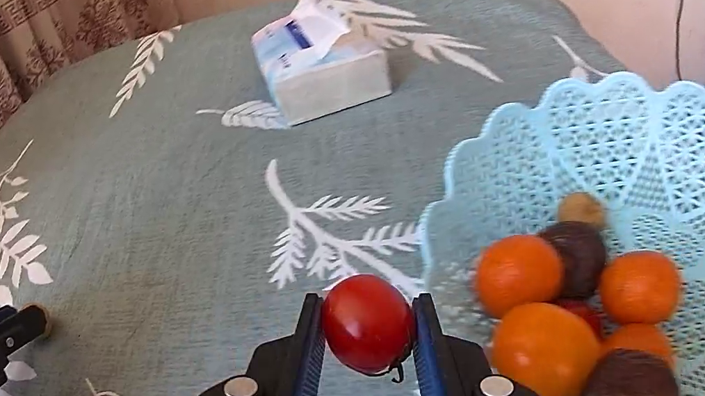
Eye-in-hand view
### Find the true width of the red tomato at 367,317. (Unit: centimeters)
2.7 cm

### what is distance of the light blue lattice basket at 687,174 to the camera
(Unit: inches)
7.8 in

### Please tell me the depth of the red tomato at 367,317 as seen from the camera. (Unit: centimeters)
10.8 cm

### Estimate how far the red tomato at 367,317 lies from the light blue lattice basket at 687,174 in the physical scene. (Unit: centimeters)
21.4 cm

